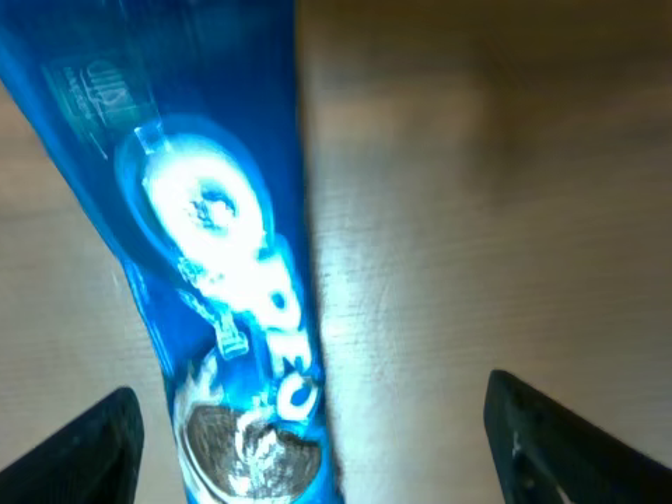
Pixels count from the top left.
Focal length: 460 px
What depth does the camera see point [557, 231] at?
13.2 centimetres
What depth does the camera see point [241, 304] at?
11.6 centimetres
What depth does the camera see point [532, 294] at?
14.3 centimetres
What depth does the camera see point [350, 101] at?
10.9 centimetres
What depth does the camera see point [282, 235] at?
11.4 centimetres
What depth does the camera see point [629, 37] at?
10.7 centimetres
